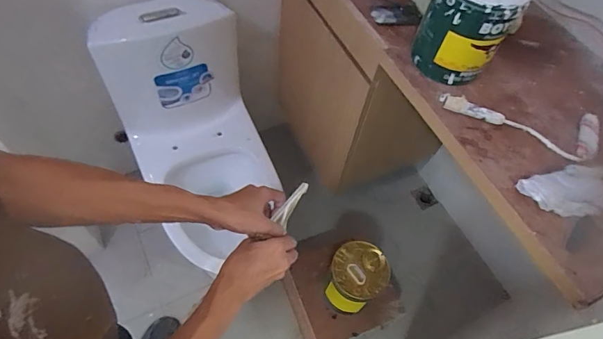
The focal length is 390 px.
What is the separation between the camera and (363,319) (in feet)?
3.84

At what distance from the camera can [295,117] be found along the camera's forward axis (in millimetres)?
1571

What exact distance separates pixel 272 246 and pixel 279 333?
35.01 inches

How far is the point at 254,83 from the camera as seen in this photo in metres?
1.58

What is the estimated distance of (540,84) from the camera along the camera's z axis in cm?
84.0

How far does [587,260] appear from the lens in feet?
2.11

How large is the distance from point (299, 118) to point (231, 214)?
41.69 inches

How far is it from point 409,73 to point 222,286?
0.58 m

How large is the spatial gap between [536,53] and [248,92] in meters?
1.05

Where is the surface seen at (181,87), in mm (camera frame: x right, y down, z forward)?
(-336, -228, 1112)

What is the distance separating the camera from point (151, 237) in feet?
4.63

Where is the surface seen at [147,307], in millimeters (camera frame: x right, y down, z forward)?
(-518, 466, 1344)

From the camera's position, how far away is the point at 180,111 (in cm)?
120.6

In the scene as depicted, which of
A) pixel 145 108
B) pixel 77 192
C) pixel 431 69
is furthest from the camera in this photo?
pixel 145 108

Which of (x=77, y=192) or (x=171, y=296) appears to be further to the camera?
(x=171, y=296)

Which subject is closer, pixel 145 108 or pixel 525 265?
pixel 145 108

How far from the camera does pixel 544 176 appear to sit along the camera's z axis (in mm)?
682

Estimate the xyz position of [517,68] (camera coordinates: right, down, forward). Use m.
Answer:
(0.478, -0.224, 0.858)

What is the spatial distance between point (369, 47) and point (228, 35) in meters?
0.41

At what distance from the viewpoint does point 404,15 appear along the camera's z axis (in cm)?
90.9

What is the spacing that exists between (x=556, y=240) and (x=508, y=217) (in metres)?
0.08

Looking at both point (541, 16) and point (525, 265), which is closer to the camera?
point (541, 16)

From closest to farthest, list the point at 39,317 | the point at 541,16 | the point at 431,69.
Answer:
the point at 39,317 < the point at 431,69 < the point at 541,16
